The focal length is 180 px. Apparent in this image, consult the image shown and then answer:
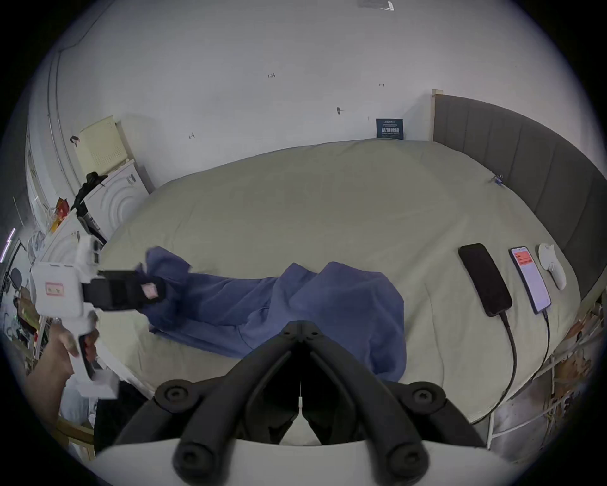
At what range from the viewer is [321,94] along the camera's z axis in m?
0.774

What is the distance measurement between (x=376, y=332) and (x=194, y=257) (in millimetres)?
397

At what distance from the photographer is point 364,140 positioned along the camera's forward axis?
853 millimetres

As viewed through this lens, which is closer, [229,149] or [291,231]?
[291,231]

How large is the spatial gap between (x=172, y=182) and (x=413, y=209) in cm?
151.4

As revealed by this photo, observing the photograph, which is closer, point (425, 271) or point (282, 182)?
point (425, 271)

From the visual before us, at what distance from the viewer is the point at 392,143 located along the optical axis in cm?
76.1

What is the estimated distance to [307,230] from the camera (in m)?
0.371

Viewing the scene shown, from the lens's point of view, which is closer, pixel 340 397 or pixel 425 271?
pixel 340 397

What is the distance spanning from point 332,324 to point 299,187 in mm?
431

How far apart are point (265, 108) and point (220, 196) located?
2.183 ft

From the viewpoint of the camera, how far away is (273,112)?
2.816 ft

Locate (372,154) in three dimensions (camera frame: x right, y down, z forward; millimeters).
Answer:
(285, -367, 652)

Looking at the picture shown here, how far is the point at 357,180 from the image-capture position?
1.620 feet

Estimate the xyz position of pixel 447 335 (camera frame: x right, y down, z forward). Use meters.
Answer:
(0.199, 0.128, 0.174)

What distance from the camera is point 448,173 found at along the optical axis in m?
0.434

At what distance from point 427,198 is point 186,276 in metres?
0.534

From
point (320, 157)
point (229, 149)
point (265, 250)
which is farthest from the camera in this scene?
point (229, 149)

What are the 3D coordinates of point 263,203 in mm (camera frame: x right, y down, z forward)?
(-111, -111, 484)

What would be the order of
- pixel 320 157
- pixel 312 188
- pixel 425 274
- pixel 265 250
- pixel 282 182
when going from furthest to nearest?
pixel 320 157 → pixel 282 182 → pixel 312 188 → pixel 265 250 → pixel 425 274

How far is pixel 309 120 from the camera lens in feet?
2.909

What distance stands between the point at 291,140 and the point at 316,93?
329mm

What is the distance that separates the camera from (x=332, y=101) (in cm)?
80.0
